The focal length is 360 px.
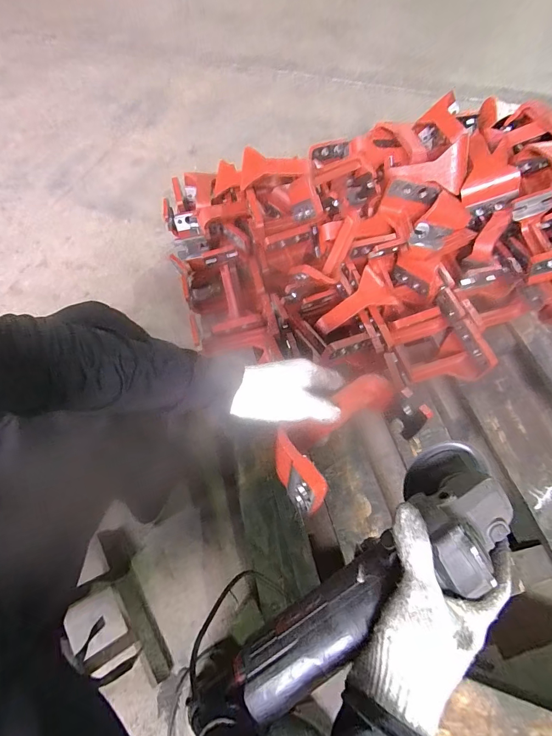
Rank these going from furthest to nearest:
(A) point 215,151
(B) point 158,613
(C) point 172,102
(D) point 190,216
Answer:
1. (C) point 172,102
2. (A) point 215,151
3. (D) point 190,216
4. (B) point 158,613

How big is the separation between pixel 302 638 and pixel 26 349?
0.327 metres

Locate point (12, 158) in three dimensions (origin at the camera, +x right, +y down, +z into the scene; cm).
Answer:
(-99.0, -78.8, 134.4)

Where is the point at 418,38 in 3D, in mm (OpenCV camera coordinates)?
(600, -1386, 1503)

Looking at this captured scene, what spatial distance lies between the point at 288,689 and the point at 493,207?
0.892m

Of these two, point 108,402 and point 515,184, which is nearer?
point 108,402

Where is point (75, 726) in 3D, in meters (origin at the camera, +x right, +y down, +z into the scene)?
(-0.187, 0.335, 0.334)

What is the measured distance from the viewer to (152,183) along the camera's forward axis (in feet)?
3.897

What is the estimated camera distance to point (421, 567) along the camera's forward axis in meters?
0.264

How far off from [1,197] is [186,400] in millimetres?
1389

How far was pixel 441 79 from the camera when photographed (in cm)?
136.5

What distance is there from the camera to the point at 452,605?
270mm

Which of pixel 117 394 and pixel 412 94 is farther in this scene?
pixel 412 94

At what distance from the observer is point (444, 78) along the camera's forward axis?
1.367 metres

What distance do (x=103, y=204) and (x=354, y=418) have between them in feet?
3.526

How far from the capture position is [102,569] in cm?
67.7

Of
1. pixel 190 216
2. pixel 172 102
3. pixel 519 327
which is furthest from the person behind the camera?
pixel 172 102

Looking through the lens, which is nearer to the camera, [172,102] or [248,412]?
[248,412]

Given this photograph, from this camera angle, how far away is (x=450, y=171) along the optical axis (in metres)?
0.723

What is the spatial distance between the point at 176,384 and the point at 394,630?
0.874 feet

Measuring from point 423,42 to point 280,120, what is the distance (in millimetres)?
742

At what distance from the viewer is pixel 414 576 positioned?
0.852 ft

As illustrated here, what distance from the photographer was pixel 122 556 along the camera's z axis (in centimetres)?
69.4
